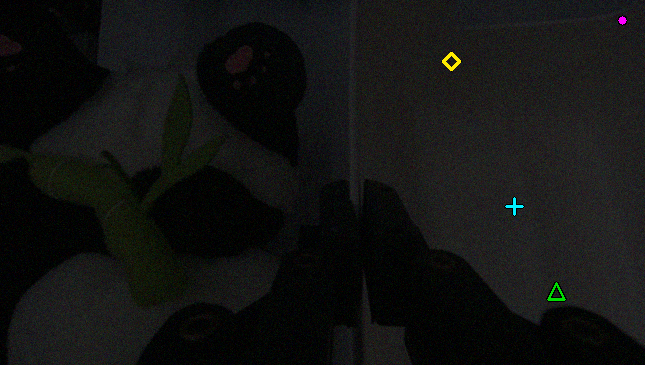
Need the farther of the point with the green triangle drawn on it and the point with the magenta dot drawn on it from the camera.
I think the point with the green triangle drawn on it.

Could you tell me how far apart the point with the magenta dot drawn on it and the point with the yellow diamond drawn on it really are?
roughly 83 mm

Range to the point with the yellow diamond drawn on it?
Close to 200 mm.

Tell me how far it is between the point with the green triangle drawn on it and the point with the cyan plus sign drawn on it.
It comes to 56 mm.

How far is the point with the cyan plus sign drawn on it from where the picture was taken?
Maybe 214 mm.

